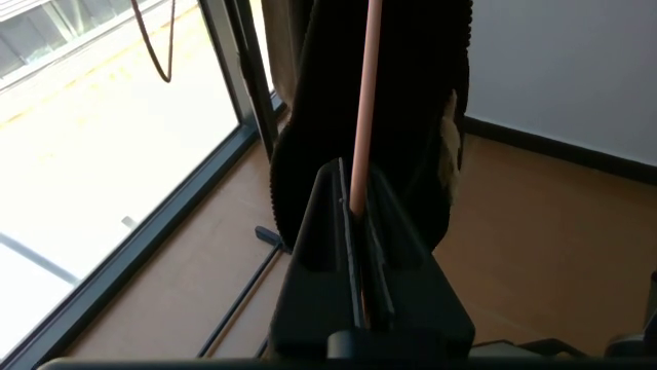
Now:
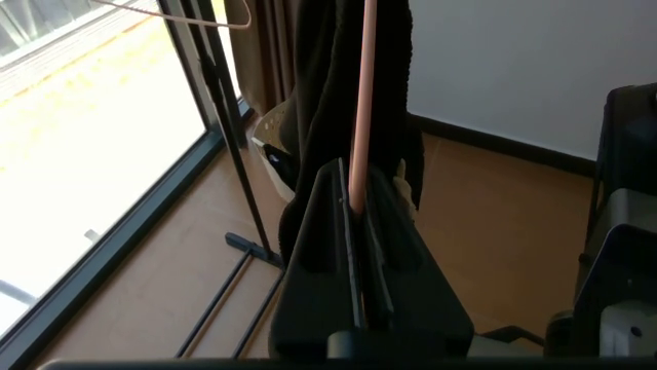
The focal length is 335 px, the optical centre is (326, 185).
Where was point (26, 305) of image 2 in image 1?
[70, 285]
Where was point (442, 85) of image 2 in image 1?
[482, 81]
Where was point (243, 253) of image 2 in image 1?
[273, 247]
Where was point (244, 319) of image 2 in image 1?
[272, 312]
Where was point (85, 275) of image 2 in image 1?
[123, 262]
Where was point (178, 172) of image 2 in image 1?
[211, 164]
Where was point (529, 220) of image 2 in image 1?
[572, 225]
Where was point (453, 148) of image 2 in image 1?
[491, 147]
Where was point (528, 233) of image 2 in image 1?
[571, 239]
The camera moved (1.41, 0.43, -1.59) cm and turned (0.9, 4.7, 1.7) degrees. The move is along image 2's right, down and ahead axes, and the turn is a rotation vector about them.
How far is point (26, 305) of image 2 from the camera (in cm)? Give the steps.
Match in image 1: (70, 285)
Lens distortion: small
Without the rotation = (70, 285) rotated by (-0.9, -4.7, -1.7) degrees = (25, 307)
Disparity in y = 307 - 305 = 2 px, too small to triangulate
Estimated depth: about 112.9 cm
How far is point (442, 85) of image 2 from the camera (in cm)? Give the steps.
Match in image 1: (482, 81)
Lens distortion: small
Without the rotation = (482, 81) rotated by (-0.9, -4.7, -1.7) degrees = (446, 86)
Disparity in x = 446 - 442 = 4 px, too small to triangulate
Estimated depth: about 137.5 cm
